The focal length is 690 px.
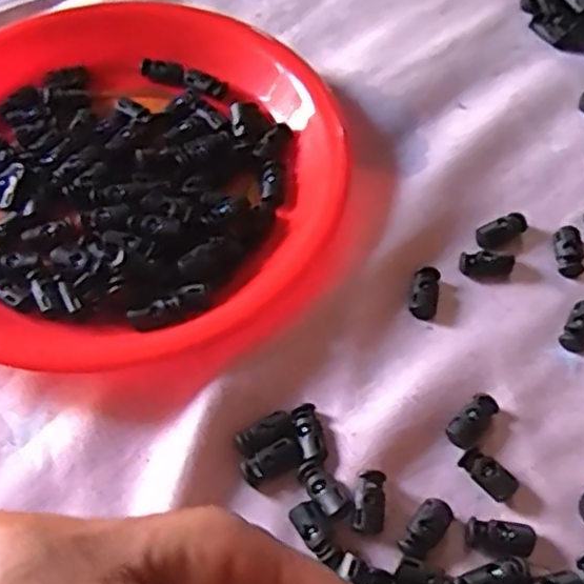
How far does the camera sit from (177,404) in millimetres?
322

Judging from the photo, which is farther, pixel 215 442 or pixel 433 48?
pixel 433 48

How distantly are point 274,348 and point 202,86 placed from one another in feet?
0.634

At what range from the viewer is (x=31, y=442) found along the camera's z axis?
1.037 ft

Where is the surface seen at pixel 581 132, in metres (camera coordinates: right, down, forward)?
(0.172, -0.094, 0.435)

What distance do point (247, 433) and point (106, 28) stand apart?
0.930ft

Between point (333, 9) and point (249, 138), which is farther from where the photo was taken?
point (333, 9)

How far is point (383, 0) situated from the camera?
1.638 feet

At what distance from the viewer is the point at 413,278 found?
36.7 cm

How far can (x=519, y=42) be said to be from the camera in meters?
0.476

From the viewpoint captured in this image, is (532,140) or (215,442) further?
(532,140)

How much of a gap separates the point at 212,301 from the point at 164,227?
4.8 centimetres

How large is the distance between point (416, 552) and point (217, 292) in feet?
0.516

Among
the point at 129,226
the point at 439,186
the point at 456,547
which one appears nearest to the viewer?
the point at 456,547

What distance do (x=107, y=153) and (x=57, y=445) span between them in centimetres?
16.6

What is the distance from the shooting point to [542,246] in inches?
15.16

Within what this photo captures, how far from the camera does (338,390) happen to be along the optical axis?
333 millimetres

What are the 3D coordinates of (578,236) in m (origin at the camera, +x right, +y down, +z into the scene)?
(0.152, -0.028, 0.381)

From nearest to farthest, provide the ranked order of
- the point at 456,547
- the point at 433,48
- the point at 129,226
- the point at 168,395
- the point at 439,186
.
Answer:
the point at 456,547
the point at 168,395
the point at 129,226
the point at 439,186
the point at 433,48

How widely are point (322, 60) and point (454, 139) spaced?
10.6 cm

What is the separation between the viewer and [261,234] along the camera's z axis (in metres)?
0.382

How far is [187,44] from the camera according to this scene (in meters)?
0.445

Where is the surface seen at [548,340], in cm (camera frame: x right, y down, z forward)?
(12.8, 2.5, 35.3)
